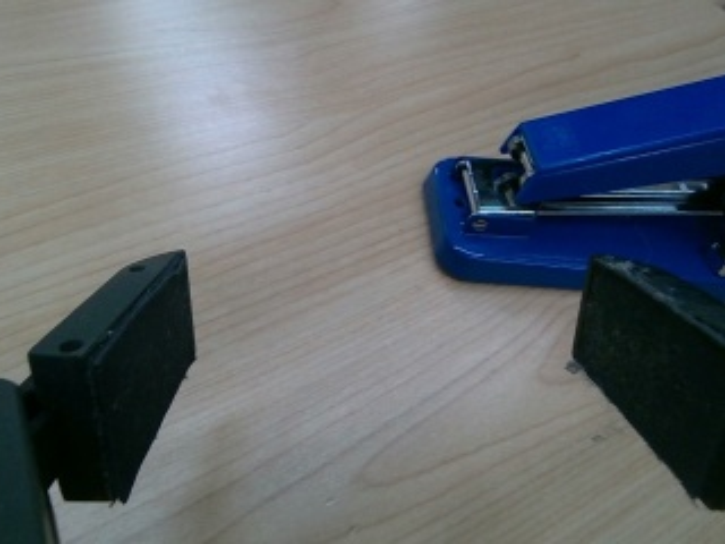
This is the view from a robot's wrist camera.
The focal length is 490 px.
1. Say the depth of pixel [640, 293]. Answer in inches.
Around 3.2 in.
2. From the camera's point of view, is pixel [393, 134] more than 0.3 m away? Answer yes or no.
No.
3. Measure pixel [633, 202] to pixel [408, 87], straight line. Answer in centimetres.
approx 11.1 cm
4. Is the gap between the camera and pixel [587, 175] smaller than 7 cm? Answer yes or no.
No.
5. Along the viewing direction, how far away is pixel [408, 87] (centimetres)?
Looks like 22.4 cm.
